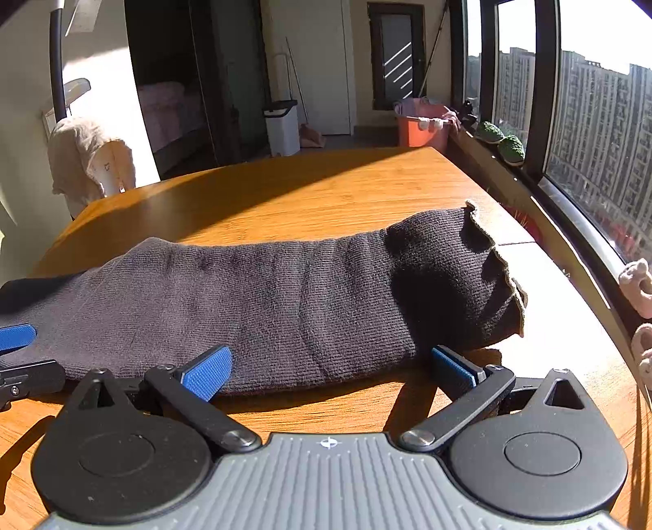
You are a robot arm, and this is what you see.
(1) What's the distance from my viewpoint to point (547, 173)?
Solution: The distance between the lens and point (547, 173) is 1012 mm.
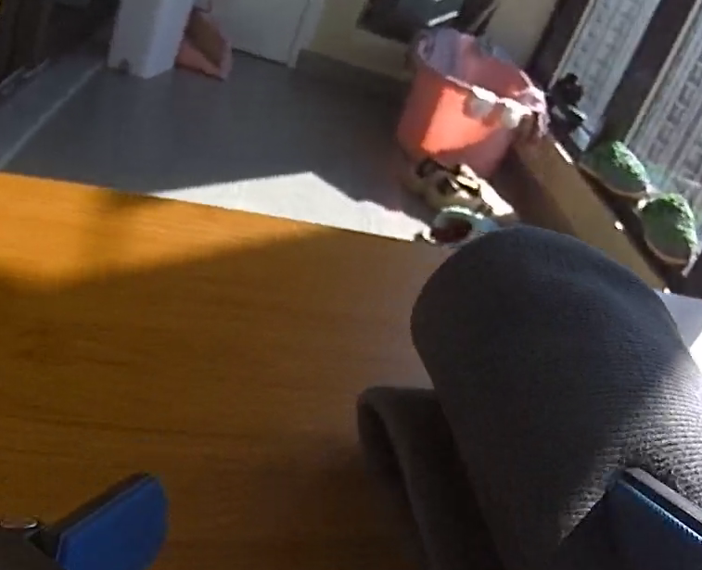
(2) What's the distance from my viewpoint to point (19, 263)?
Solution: The distance between the lens and point (19, 263) is 240 mm.
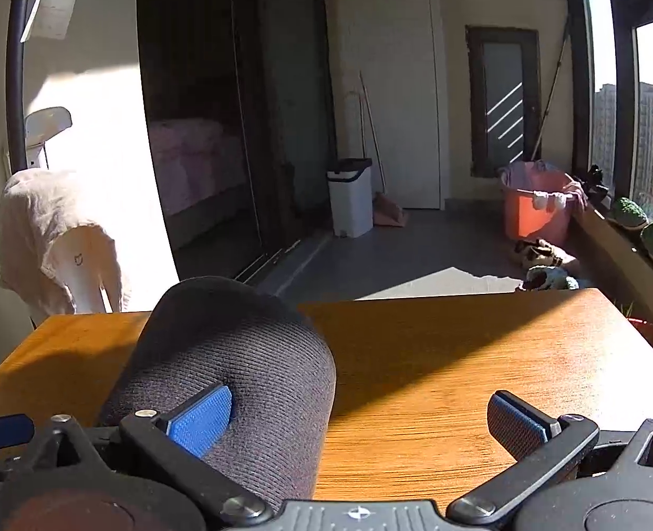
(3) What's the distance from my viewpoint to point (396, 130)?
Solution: The distance between the lens and point (396, 130) is 2267 mm.
